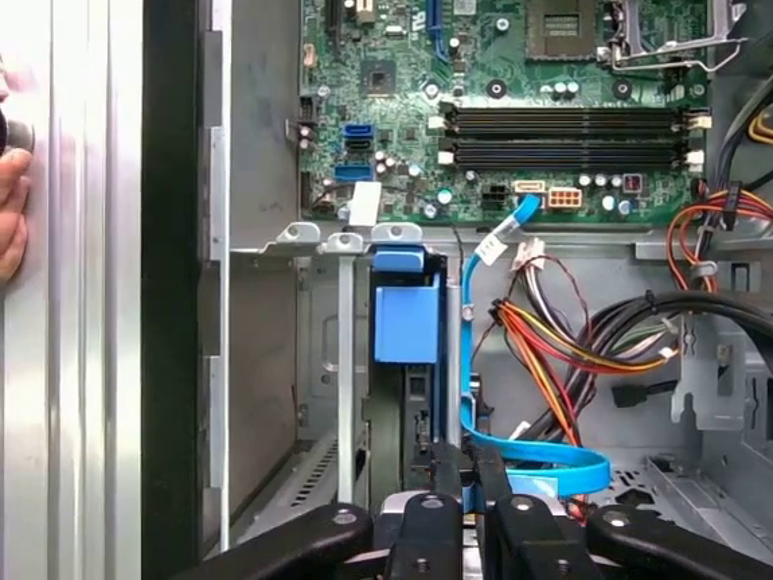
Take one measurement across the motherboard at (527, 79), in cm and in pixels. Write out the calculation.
Physical span ~ 24.4 cm
Endpoints: (301, 79), (706, 79)
Span in pixels = 706 - 301 = 405 px
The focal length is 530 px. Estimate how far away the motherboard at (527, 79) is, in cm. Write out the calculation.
Depth = focal length * physical span / span in pixels = 530 * 24.4 / 405 = 31.9 cm
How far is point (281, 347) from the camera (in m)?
0.310
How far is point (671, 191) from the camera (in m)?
0.317
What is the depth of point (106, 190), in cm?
35.2
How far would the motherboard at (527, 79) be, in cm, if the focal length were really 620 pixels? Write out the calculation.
Depth = focal length * physical span / span in pixels = 620 * 24.4 / 405 = 37.4 cm
